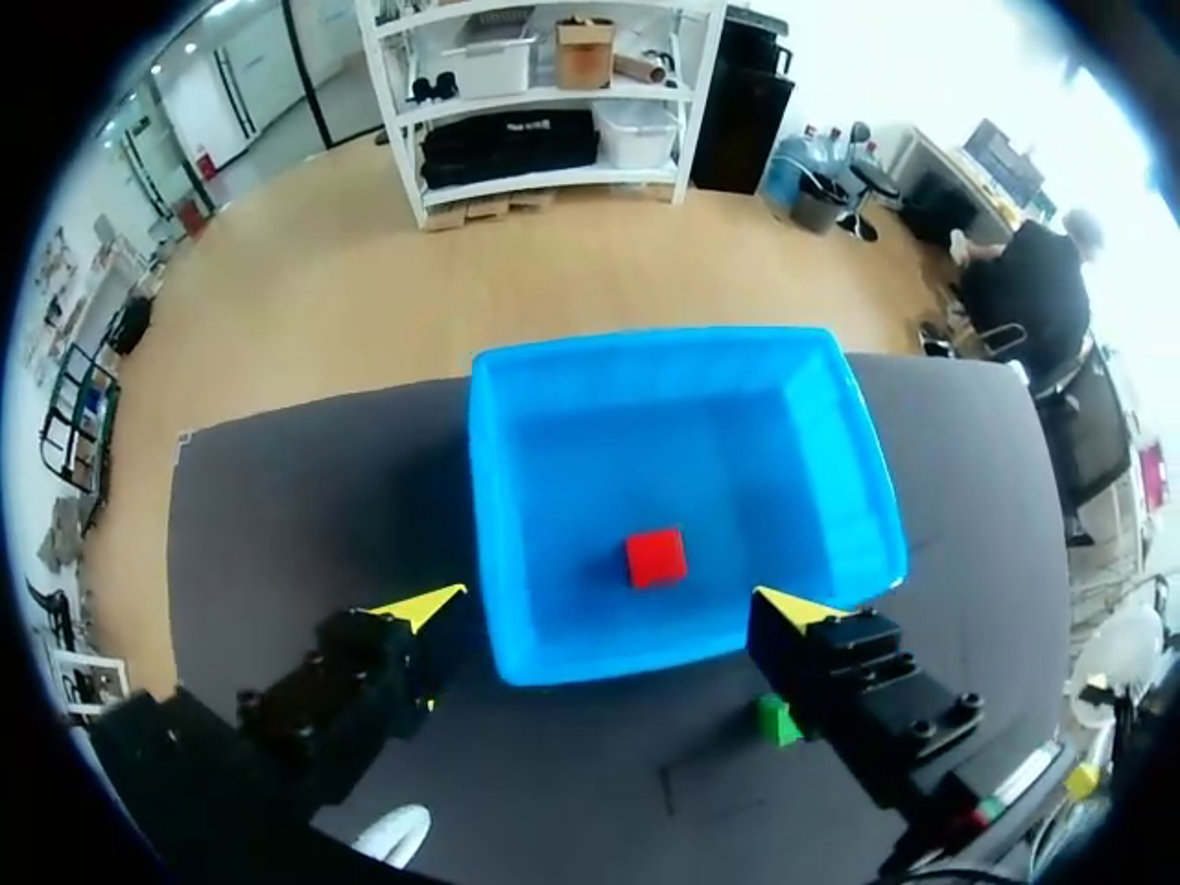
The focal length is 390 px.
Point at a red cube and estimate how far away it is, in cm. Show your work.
Pixel: (657, 561)
Endpoints: (629, 563), (682, 553)
Apparent size = sqrt((682 - 629)**2 + (563 - 553)**2) = 54 px
Real size ~ 2.9 cm
Distance from the camera = focal length * real size / apparent size = 390 * 2.9 / 54 = 20.9 cm
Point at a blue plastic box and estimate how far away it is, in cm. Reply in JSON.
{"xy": [731, 437], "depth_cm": 26.2}
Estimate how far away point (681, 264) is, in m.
1.268
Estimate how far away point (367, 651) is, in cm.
6.2
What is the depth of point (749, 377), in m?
0.251
